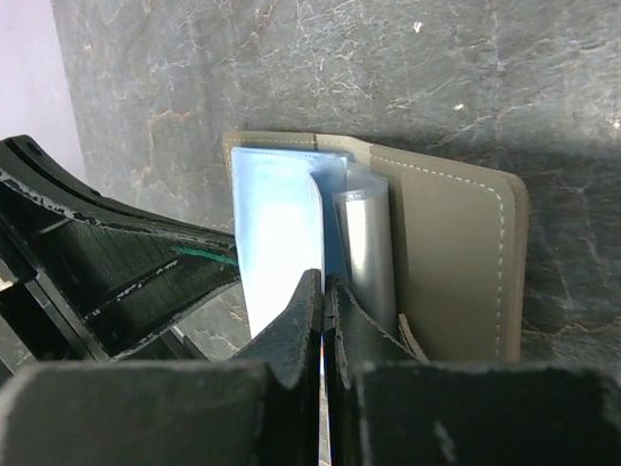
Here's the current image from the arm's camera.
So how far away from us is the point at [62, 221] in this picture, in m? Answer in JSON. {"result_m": 0.182}
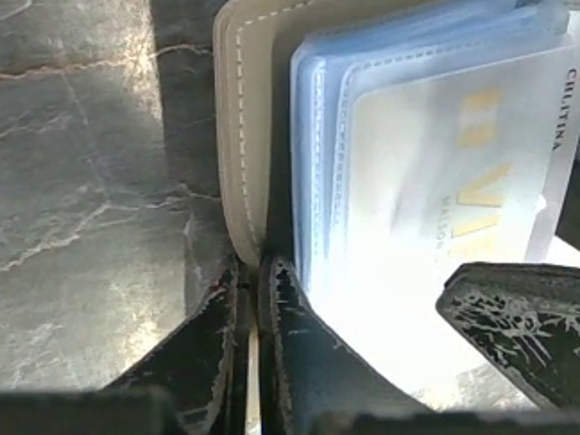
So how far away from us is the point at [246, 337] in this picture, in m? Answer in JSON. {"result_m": 0.108}
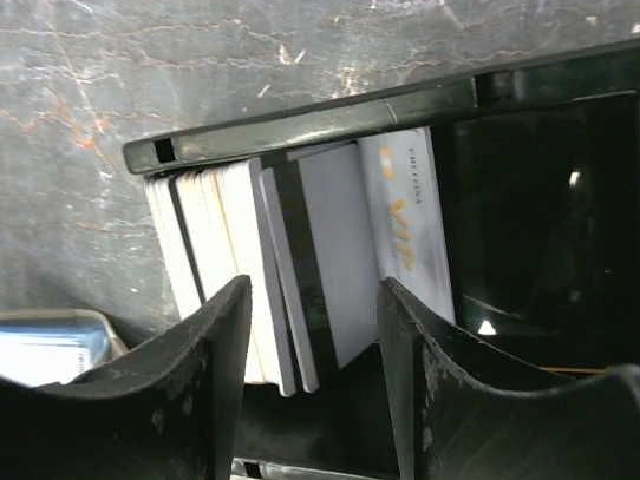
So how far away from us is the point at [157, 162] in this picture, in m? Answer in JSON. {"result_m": 0.136}
